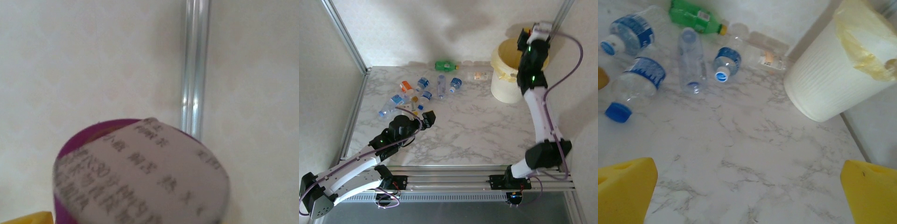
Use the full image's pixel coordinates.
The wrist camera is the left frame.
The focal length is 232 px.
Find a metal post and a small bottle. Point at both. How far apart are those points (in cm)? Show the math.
Metal post: at (195, 58), depth ≈ 41.5 cm
Small bottle: at (140, 199), depth ≈ 5.5 cm
Offset across the image ≈ 20.6 cm
Depth offset = 41.5 − 5.5 = 36.0 cm
Total distance = √(offset across the image² + depth offset²) = √(20.6² + 36.0²) = 41.5 cm
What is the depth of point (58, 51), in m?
0.347
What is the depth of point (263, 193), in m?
0.347
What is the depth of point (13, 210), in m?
0.399
